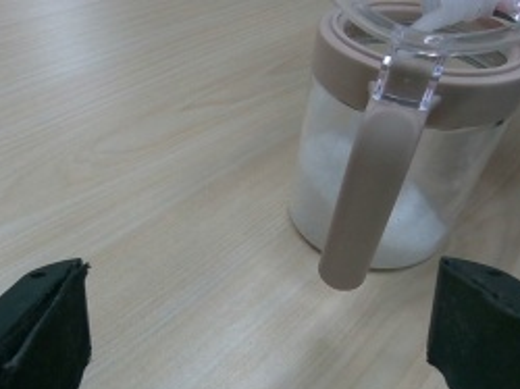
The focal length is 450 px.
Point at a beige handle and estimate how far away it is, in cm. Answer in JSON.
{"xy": [392, 127], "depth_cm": 13.2}
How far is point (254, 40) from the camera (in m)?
0.395
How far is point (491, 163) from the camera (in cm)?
27.5
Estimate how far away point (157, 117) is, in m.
0.294
